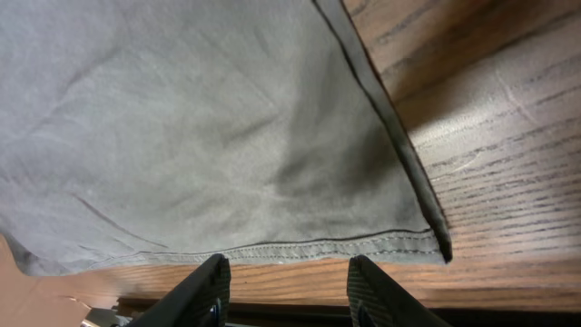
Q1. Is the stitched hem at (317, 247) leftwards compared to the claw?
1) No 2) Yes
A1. 1

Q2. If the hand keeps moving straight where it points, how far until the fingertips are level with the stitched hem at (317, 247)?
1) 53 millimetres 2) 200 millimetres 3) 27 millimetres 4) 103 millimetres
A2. 1

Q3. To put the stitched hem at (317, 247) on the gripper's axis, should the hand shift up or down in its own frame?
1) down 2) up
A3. 1

